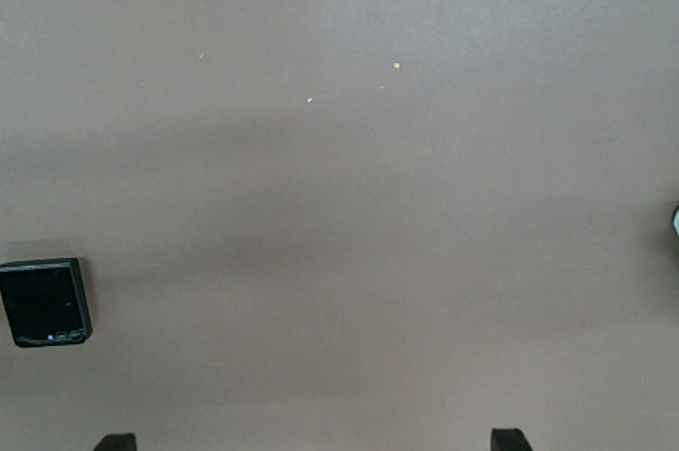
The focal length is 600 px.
Prompt: Give the position of the phone in the camera frame (x right, y down, z forward), in inches.
Response: -11.3, 2.6, 21.6

